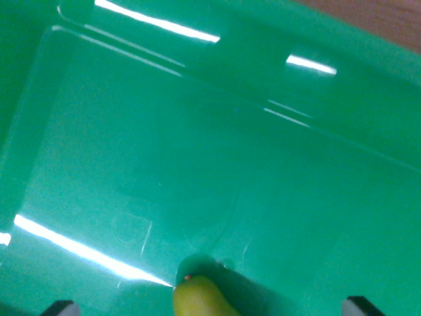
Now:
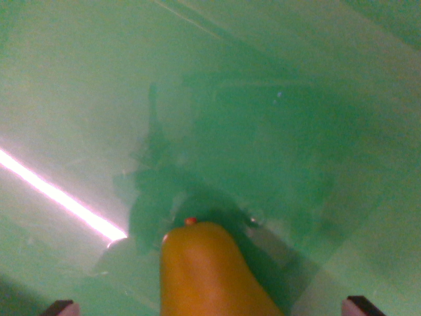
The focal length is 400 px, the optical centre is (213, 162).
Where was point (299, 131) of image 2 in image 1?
[245, 210]
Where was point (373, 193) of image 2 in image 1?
[296, 239]
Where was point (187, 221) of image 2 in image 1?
[186, 277]
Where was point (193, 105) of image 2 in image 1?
[178, 205]
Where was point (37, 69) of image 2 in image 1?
[80, 200]
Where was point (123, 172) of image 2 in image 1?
[141, 253]
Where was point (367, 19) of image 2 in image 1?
[271, 141]
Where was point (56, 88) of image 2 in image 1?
[93, 209]
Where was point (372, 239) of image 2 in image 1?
[301, 267]
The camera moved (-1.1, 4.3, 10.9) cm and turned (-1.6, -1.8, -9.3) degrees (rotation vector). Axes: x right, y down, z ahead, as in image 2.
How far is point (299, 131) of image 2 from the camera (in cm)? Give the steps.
Same point in image 1: (245, 210)
Lens distortion: small
Corrected for the turn = (245, 210) rotated by (1.6, 1.8, 9.3) degrees = (250, 204)
Disparity in y = 204 - 131 = 73 px
Pixels from centre = 204 - 162 = 42 px
Depth = (focal length × move down - pixels from centre × move ahead) / disparity = (400 × 4.3 - 42 × 10.9) / 73 = (1720 - 457.8) / 73 = 1262.2 / 73 = 17.3 cm
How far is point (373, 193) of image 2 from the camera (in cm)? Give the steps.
Same point in image 1: (296, 239)
Lens distortion: small
Corrected for the turn = (296, 239) rotated by (1.6, 1.8, 9.3) degrees = (296, 241)
Disparity in x = 296 - 373 = -77 px
Pixels from centre = 296 - 213 = 83 px
Depth = (focal length × move right - pixels from centre × move ahead) / disparity = (400 × (-1.1) - 83 × 10.9) / (-77) = (-440 - 904.7) / (-77) = -1344.7 / (-77) = 17.5 cm
